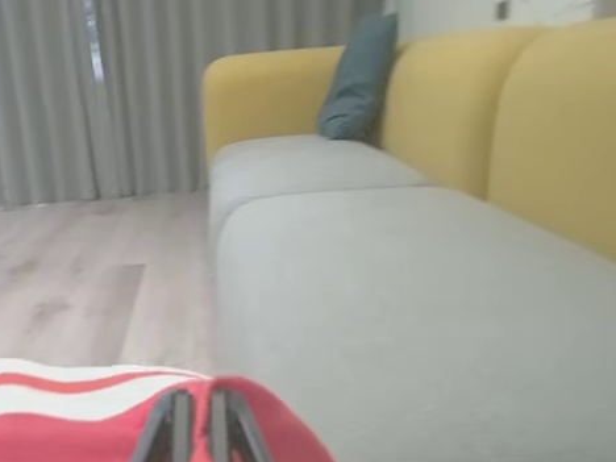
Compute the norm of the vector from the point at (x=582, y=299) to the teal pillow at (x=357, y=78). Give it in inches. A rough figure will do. 68in.
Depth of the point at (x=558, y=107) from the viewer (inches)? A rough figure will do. 51in.
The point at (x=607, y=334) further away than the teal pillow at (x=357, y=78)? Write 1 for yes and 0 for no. 0
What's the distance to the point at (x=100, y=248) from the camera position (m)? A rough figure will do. 2.52m.
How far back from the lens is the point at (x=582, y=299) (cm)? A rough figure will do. 79cm.
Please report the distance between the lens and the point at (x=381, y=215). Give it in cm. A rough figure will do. 122cm.
